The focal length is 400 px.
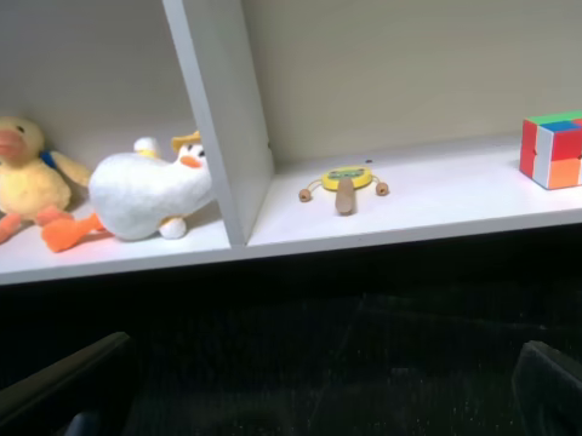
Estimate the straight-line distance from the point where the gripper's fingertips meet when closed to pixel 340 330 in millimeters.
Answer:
257

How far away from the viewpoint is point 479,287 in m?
0.352

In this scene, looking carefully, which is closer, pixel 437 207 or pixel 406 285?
pixel 437 207

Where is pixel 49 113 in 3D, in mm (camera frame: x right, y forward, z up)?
(-259, 452, 113)

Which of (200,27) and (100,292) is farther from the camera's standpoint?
(100,292)

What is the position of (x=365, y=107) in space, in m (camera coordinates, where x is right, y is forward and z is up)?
(0.085, 0.443, 0.125)

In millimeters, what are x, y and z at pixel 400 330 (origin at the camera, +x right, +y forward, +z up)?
(93, 328, -95)

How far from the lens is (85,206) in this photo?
0.449 metres

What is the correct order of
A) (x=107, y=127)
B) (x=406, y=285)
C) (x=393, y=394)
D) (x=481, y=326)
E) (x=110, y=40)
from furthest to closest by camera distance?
(x=107, y=127), (x=110, y=40), (x=406, y=285), (x=481, y=326), (x=393, y=394)

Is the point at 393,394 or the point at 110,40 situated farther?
the point at 110,40

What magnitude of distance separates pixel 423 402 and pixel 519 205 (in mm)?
167

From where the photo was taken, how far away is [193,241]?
340 millimetres

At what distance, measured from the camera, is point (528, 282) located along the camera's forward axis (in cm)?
34.4

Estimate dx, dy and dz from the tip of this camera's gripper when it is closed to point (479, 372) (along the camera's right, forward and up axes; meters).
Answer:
(0.127, 0.175, -0.080)

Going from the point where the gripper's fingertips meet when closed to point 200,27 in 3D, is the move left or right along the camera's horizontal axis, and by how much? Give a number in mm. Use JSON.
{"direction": "left", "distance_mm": 71}

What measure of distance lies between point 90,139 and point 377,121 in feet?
1.060

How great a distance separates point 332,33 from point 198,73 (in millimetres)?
198

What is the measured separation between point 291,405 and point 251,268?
0.199 metres

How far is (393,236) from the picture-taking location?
0.994ft

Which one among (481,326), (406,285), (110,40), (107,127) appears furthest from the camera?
(107,127)

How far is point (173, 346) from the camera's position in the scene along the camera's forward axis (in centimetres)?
37.4

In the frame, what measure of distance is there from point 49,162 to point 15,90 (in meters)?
0.082

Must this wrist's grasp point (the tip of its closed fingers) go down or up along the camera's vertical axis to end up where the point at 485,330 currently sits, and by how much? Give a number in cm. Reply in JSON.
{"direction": "down", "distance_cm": 5.9}

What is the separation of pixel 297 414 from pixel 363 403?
4.7 centimetres

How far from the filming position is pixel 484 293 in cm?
34.4

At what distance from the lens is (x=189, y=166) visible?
33.9 cm

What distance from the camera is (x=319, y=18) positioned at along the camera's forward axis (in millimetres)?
405
